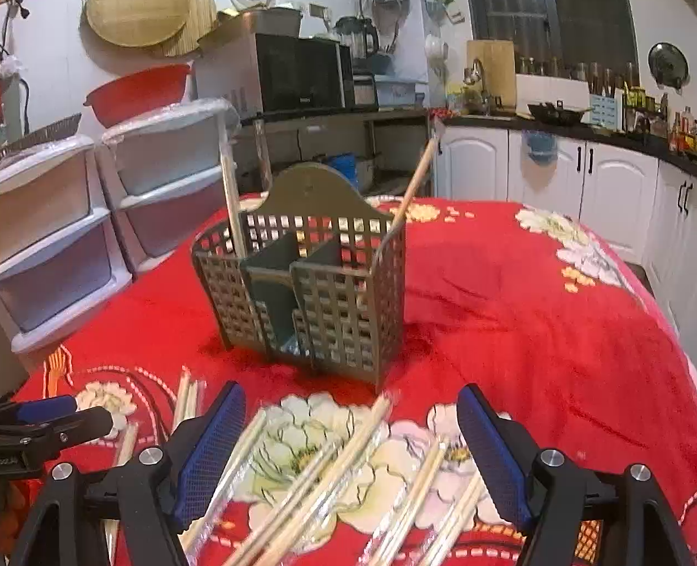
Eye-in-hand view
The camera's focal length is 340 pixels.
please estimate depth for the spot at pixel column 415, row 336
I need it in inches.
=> 12.1 in.
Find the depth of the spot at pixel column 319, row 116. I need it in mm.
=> 996 mm.
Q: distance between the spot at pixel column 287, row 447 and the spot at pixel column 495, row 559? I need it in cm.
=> 15.8 cm.
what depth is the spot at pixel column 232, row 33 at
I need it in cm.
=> 76.6 cm.
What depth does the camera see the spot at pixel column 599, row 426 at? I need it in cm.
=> 18.6 cm.
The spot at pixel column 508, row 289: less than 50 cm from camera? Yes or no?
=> Yes.
